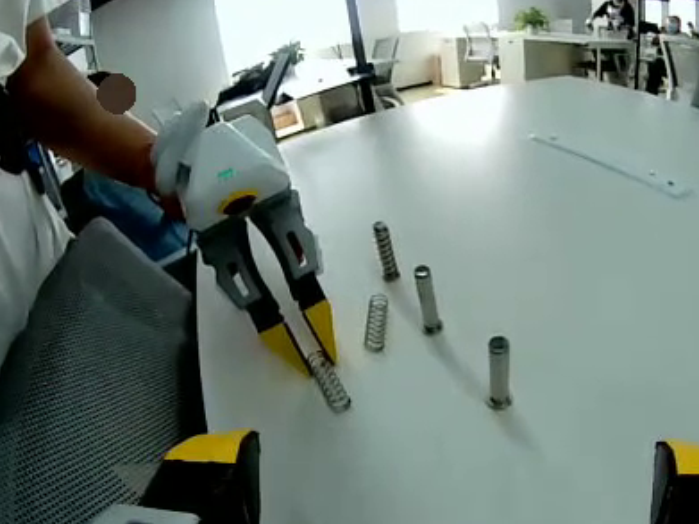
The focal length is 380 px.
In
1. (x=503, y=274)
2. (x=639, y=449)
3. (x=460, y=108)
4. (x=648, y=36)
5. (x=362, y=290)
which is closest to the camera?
(x=639, y=449)

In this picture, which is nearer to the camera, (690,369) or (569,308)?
(690,369)

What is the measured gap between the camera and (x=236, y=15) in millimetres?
3406

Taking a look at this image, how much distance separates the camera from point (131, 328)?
309 millimetres

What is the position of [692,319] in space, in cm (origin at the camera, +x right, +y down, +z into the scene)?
(27.0, 4.8, 20.9)

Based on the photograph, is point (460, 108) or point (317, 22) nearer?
point (460, 108)

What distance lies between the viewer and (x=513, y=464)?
183 mm

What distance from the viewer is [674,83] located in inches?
49.54

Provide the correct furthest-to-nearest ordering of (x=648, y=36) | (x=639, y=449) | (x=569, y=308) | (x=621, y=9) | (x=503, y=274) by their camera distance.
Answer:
(x=621, y=9) → (x=648, y=36) → (x=503, y=274) → (x=569, y=308) → (x=639, y=449)

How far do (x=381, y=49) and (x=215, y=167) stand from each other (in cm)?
287.4

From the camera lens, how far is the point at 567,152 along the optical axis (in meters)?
0.50

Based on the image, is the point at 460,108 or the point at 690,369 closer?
the point at 690,369

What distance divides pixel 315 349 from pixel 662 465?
25.3 centimetres

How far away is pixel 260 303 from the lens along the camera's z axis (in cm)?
27.5

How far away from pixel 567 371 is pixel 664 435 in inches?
3.31

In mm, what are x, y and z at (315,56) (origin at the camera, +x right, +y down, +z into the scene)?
(-501, -2294, 3858)

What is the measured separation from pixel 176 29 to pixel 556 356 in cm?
454.9

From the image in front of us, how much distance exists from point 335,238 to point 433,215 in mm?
118

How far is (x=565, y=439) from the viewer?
18.3 centimetres

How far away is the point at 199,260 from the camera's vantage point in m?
0.49

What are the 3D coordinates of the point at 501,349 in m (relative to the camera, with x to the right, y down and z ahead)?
(0.081, 0.048, 0.190)

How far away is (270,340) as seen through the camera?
27.4cm

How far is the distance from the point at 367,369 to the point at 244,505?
176 millimetres
